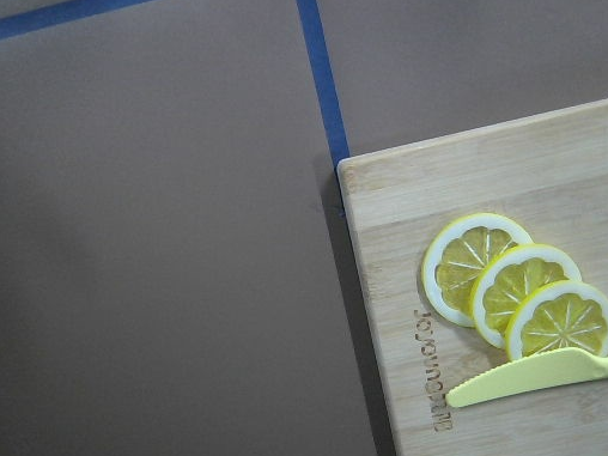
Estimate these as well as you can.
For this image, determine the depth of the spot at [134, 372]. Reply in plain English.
0.317 meters from the camera.
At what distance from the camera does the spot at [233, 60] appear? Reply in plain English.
It's about 0.294 meters away.
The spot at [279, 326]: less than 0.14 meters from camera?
no
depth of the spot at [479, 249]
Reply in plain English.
Close to 0.294 meters.
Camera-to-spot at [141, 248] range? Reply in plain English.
Close to 0.307 meters.
